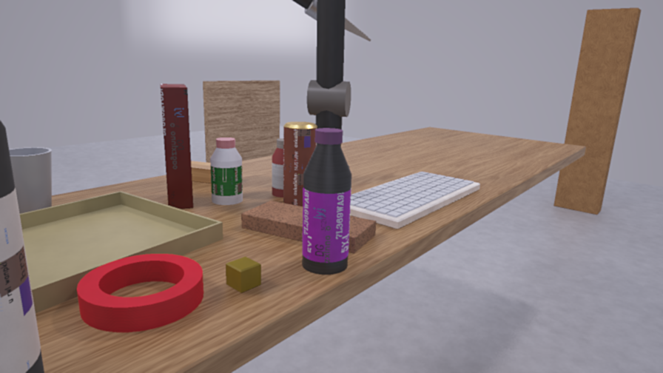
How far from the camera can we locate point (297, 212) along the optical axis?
0.642 m

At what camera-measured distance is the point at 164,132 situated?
0.667 m

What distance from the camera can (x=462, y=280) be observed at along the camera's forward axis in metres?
2.025

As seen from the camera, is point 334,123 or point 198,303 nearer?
point 198,303

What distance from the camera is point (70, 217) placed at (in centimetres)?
64.5

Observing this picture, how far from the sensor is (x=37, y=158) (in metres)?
0.634

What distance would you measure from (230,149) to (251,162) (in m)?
0.321

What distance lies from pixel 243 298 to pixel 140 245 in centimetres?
18.9

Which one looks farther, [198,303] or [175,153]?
[175,153]

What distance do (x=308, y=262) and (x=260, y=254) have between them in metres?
0.076

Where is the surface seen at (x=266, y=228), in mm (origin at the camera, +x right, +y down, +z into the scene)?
(-89, 57, 615)

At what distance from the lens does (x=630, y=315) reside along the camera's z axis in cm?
178.3

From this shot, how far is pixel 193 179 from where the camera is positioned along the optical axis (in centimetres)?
86.3

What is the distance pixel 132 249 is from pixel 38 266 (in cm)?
9.5

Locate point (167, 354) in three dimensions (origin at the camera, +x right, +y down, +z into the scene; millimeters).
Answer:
(-130, 134, 359)

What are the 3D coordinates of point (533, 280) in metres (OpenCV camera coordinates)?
(0.915, 0.428, 2.048)

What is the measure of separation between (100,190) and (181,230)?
10.74 inches

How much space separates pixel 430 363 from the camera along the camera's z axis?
1.458 m

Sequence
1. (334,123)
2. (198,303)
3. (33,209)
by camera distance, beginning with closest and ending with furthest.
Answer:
(198,303), (33,209), (334,123)

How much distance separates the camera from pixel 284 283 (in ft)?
1.581

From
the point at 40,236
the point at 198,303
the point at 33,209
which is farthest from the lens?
the point at 33,209

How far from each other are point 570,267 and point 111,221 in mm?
2177

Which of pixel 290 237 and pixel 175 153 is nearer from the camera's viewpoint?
pixel 290 237
